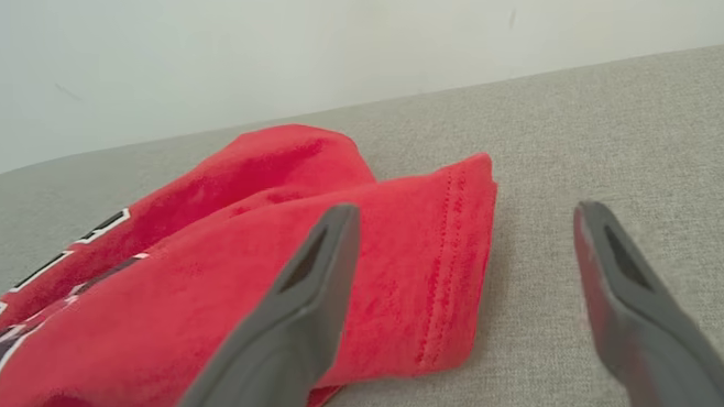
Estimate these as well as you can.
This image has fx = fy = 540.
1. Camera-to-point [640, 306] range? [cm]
7.5
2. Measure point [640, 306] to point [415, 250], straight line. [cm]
11.5
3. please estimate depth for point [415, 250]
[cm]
18.8
